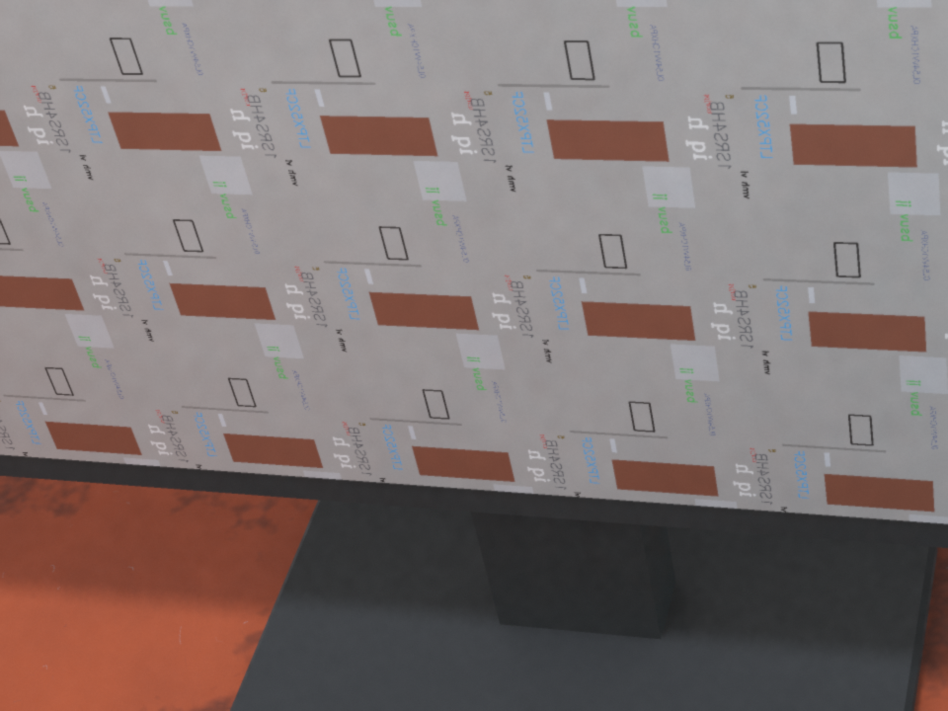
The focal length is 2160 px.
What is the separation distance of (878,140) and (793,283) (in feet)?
0.177

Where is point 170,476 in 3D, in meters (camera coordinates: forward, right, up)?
(0.696, -0.098, -0.039)

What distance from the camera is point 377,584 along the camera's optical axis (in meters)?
0.743

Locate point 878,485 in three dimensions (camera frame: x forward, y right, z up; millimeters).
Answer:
(613, 115, -37)

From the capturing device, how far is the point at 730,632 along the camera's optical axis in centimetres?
70.0

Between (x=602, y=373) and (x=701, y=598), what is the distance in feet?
0.436

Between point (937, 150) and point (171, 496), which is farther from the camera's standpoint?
point (171, 496)

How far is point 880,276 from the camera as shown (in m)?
0.559

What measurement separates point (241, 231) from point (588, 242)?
0.101 m

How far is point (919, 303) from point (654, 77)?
9.5cm

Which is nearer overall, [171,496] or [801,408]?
[801,408]

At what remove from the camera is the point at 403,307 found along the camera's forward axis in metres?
0.613

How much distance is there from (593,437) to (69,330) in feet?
0.537

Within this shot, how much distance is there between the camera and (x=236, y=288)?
2.052 ft

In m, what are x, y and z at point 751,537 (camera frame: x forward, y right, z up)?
(0.729, 0.094, -0.061)

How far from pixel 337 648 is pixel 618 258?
21.0 centimetres

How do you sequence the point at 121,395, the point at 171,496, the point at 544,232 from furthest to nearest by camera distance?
the point at 171,496 > the point at 121,395 > the point at 544,232

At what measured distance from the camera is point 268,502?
2.614 feet

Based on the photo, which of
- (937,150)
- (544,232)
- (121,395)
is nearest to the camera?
(937,150)

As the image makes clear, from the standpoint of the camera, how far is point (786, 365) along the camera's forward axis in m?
0.590

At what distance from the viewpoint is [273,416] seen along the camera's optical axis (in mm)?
661

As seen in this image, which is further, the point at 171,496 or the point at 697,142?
the point at 171,496

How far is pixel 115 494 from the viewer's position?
814 millimetres
